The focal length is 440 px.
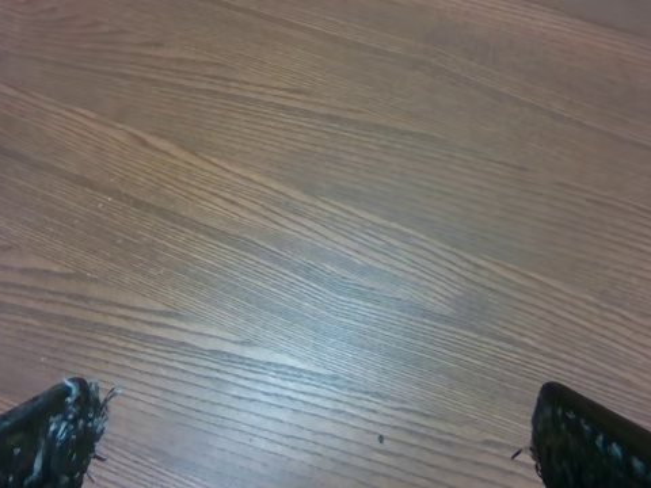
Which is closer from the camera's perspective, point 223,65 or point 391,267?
point 391,267

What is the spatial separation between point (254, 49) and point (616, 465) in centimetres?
54.6

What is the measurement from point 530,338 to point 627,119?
1.002 ft

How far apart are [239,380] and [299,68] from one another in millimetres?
357

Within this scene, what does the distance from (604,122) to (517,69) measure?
0.119 meters

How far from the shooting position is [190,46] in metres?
0.522

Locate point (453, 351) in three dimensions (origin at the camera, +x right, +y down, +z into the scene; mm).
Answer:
(120, 101, 413)

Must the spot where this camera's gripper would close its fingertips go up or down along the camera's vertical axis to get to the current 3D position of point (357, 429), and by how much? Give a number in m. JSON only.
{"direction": "down", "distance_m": 0.128}

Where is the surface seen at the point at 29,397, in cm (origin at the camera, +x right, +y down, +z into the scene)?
(-25.8, 13.4, 37.8)

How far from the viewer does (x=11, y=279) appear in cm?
41.3

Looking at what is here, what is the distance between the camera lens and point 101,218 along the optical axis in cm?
43.9

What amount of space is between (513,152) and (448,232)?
0.131 m

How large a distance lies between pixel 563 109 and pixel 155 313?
50.9 centimetres

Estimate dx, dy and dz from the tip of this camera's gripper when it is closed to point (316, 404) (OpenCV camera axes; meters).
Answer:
(-0.007, 0.108, 0.295)

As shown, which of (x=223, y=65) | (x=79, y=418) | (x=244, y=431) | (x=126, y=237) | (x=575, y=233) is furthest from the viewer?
(x=223, y=65)

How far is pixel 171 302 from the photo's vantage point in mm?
414

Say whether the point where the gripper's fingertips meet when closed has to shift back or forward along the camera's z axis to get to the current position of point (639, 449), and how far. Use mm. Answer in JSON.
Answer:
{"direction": "back", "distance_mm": 28}

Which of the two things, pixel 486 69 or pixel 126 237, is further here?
pixel 486 69

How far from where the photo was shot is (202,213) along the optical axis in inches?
17.61

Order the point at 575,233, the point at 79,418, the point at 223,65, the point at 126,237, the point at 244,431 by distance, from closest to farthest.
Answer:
the point at 79,418, the point at 244,431, the point at 126,237, the point at 575,233, the point at 223,65

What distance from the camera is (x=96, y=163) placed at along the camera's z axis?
1.512ft

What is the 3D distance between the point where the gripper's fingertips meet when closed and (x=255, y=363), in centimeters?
32.0

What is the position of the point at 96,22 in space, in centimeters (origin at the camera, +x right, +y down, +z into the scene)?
(-27.8, -27.0, 52.7)

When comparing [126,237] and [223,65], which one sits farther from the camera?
[223,65]

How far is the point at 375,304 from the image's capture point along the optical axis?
1.394 ft

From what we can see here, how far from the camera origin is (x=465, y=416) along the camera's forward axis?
1.292 ft

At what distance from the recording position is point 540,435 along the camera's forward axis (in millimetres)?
94
